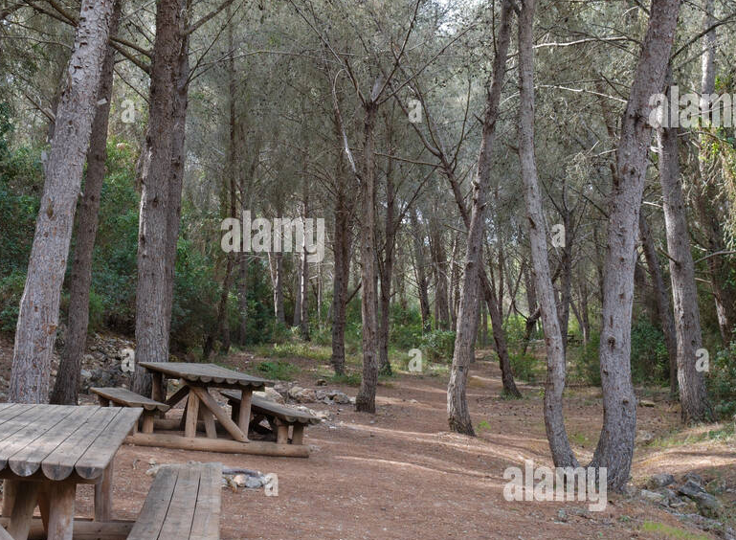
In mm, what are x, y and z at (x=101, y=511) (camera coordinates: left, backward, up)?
(1809, -5489, -1647)

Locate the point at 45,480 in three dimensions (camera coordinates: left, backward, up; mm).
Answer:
(1539, -3827, -1006)

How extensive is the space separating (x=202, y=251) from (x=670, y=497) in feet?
52.6

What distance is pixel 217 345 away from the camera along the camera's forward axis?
66.6 feet

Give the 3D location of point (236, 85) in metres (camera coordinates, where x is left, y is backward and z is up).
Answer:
(3.10, -19.48, 4.34)

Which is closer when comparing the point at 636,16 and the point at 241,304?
the point at 636,16

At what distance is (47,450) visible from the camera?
3736 millimetres

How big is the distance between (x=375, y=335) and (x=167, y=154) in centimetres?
571

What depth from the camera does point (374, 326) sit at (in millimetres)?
14477

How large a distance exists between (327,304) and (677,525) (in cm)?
3823

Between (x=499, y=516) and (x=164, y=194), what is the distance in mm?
5539

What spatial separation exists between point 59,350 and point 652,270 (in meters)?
13.1

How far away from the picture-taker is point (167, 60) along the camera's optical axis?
1026cm

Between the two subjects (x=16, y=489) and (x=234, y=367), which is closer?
(x=16, y=489)

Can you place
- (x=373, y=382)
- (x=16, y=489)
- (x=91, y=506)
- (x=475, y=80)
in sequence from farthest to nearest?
(x=475, y=80) > (x=373, y=382) > (x=91, y=506) > (x=16, y=489)

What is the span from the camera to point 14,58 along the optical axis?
1361 cm

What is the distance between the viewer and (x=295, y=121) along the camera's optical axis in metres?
20.7

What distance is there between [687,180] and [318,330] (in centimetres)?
1465

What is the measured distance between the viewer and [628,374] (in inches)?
367

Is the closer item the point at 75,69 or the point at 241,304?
the point at 75,69

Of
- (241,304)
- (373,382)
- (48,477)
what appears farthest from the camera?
(241,304)

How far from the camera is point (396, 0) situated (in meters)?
17.1

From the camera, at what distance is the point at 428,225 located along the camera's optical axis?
3304cm
